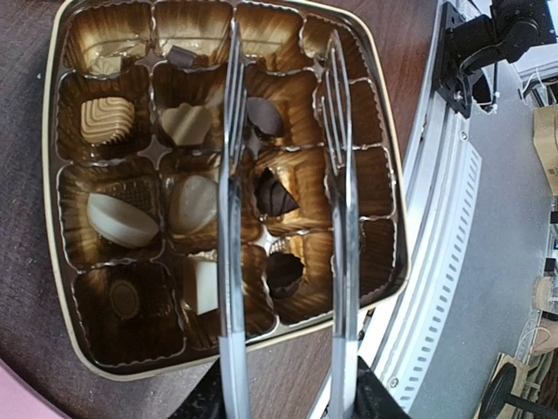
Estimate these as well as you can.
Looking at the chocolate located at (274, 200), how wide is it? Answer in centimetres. Approx. 2.3 cm
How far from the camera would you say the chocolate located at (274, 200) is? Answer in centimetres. Approx. 15.8 cm
